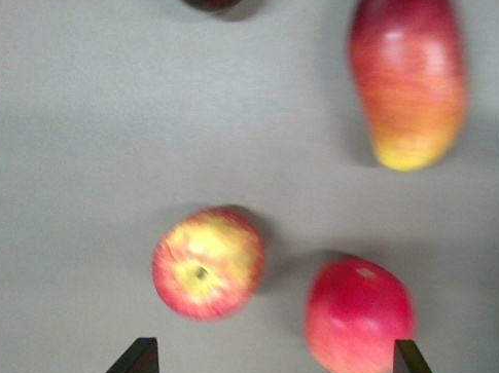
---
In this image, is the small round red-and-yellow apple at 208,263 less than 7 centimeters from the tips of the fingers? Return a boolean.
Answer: false
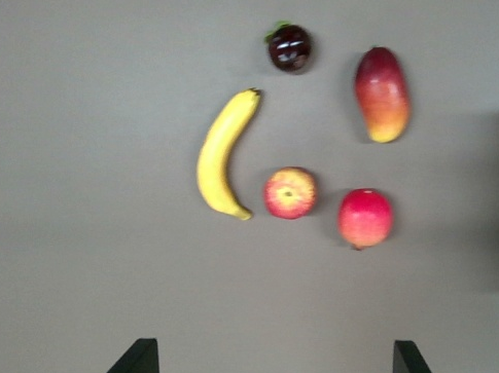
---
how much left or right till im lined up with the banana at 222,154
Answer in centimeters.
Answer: left: 10.2 centimeters
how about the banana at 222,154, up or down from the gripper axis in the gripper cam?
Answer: up
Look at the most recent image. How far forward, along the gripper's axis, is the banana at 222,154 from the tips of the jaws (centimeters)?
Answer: ~41.7 centimeters
